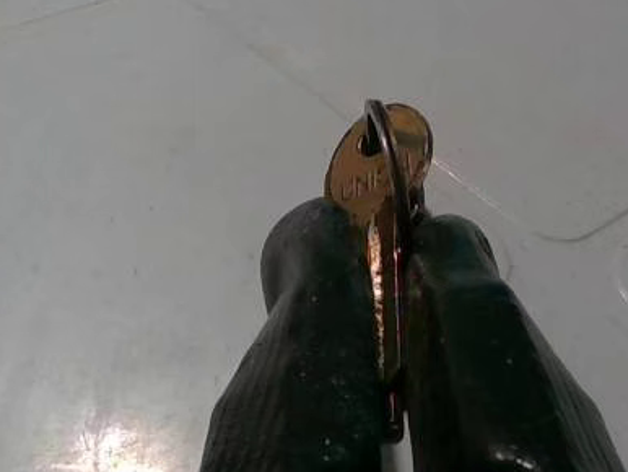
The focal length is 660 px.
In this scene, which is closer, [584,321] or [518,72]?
[584,321]

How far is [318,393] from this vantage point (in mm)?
64

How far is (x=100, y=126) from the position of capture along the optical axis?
12.7 centimetres

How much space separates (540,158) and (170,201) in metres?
0.072

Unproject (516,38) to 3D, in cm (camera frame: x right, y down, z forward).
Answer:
(4.8, -4.7, 15.5)

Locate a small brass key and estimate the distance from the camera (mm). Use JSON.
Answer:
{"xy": [379, 170], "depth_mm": 109}

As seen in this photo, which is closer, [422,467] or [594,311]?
[422,467]

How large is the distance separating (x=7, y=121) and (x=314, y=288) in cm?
8.0

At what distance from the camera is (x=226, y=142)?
125 mm

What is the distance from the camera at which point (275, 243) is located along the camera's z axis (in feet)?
0.334

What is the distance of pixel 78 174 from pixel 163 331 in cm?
3.6

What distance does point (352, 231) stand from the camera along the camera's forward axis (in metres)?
0.098

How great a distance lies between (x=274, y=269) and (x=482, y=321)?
0.128 ft

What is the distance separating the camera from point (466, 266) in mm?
87

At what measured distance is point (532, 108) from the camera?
0.457 feet

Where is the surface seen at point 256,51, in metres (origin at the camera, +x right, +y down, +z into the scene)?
(-0.013, -0.040, 0.143)

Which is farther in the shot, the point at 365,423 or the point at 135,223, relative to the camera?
the point at 135,223

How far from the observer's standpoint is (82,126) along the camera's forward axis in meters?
0.127
